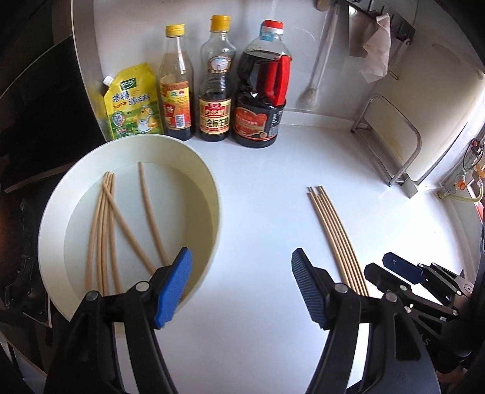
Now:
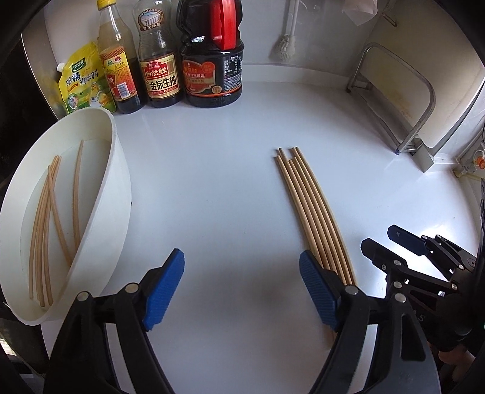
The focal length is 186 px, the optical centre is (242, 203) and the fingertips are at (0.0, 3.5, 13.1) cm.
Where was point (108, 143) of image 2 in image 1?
[175, 170]
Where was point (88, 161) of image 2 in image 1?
[156, 183]
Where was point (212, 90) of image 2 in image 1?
[260, 135]
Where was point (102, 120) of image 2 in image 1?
[168, 147]
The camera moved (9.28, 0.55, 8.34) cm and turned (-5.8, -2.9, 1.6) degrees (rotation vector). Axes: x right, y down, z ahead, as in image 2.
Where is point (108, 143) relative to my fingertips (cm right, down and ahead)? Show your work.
Match in image 1: (175, 170)
Lens distortion: too large to triangulate
Estimated depth ~ 20.4 cm
Right of the camera ~ -18.9 cm
Down from the camera ~ -8.4 cm
Offset = (right, down, depth) - fingertips = (-18.9, -8.4, 20.4) - (0.0, 3.5, 13.1) = (-18.9, -11.9, 7.3) cm
Between the fingers? no
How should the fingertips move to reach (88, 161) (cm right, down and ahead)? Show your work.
Match in image 1: (156, 183)
Lens distortion: too large to triangulate
Estimated depth ~ 19.1 cm
Right of the camera ~ -21.6 cm
Down from the camera ~ -5.8 cm
Offset = (right, down, depth) - fingertips = (-21.6, -5.8, 19.1) - (0.0, 3.5, 13.1) = (-21.6, -9.3, 6.0) cm
Between the fingers? no
